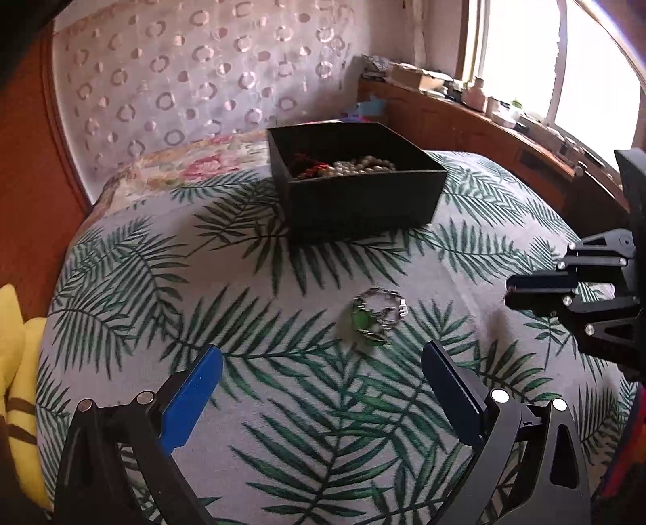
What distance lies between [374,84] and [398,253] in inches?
81.90

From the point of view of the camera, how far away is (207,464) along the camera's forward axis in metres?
0.089

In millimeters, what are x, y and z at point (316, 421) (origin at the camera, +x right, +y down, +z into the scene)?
(-3, 74, 109)

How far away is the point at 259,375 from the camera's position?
0.124 metres

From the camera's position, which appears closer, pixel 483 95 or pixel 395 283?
pixel 395 283

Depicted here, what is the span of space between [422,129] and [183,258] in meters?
1.722

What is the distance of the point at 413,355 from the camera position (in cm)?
13.3

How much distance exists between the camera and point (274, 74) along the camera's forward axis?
1422 millimetres

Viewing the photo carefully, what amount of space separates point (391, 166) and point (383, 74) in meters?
1.998

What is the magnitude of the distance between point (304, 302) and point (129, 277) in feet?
0.500

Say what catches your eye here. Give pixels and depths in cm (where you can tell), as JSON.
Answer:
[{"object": "green stone", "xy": [363, 319], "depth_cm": 14.3}, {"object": "pearl string", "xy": [362, 165]}, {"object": "curtain", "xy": [181, 80]}]

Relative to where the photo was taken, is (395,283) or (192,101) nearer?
(395,283)

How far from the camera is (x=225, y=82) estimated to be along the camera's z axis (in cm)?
132.5

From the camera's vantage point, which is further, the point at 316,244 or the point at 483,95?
the point at 483,95

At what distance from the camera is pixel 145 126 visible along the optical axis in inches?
49.44

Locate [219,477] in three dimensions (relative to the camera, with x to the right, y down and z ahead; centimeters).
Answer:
(-5.2, 10.1, 8.5)

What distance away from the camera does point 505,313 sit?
0.492 ft

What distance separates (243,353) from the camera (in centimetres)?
13.2
